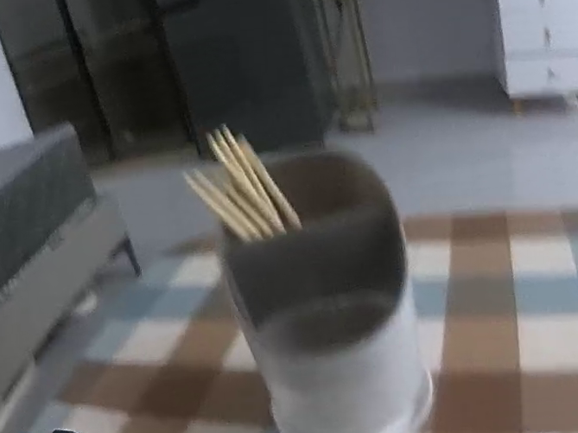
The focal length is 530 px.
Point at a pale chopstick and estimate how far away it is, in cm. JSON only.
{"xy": [216, 201], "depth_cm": 32.5}
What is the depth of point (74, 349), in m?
1.167
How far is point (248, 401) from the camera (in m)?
0.422
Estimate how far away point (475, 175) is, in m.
1.491
